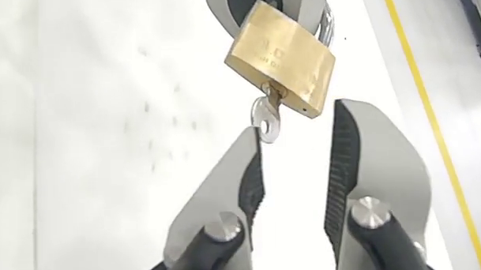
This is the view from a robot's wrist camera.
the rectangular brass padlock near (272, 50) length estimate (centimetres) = 4
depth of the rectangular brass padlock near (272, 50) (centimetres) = 14
